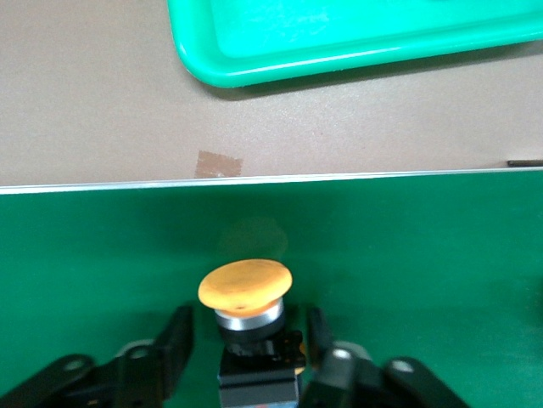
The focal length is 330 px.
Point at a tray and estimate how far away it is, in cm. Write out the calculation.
Pixel: (232, 42)
Edges: (175, 43), (511, 43)
Apparent span = 511 − 175 = 336 px
Physical span ≈ 18.8 cm
Depth = focal length × physical span ÷ apparent span = 330 × 18.8 ÷ 336 = 18.5 cm
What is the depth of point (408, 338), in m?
0.157
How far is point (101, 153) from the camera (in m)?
0.217
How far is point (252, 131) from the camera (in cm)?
21.3
